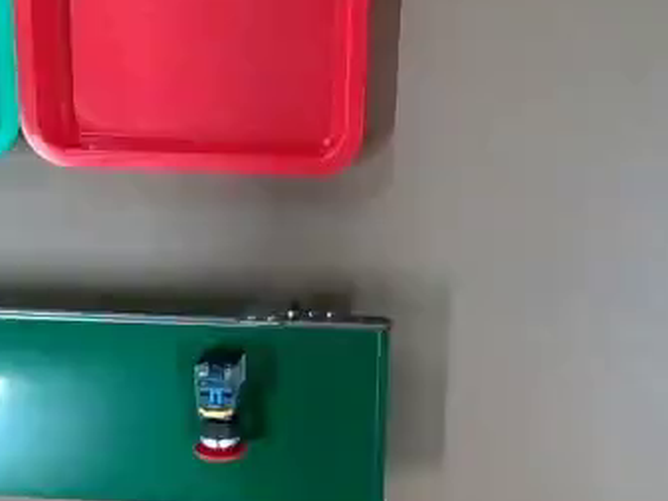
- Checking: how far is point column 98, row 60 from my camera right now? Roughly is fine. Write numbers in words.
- Sixty-two centimetres.
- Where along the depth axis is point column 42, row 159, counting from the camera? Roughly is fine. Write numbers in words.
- Sixty-four centimetres.
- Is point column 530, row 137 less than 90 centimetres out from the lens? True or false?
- True.
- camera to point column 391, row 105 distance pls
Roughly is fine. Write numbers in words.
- Sixty-one centimetres.
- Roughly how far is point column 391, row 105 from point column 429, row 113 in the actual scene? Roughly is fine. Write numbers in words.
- Three centimetres.
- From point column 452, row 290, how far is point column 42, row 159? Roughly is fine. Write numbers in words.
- Thirty-five centimetres.
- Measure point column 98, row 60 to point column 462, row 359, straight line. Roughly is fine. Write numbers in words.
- Thirty-eight centimetres.
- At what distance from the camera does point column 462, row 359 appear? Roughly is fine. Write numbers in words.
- Sixty-four centimetres.
